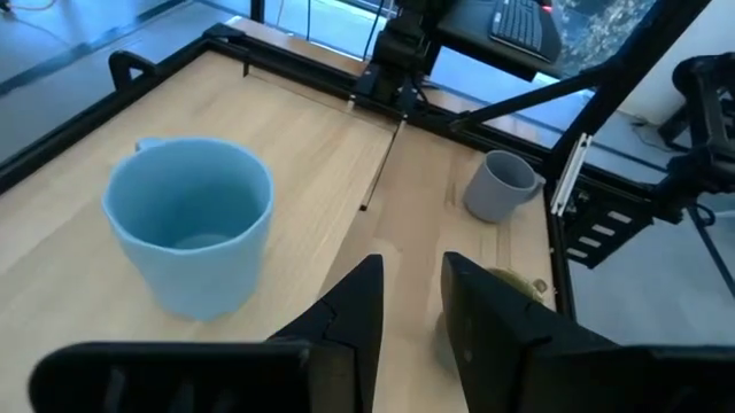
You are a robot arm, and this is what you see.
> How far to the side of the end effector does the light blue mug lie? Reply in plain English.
For the light blue mug: 5.4 inches left.
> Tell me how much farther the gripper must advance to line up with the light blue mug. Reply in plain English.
5.8 inches more.
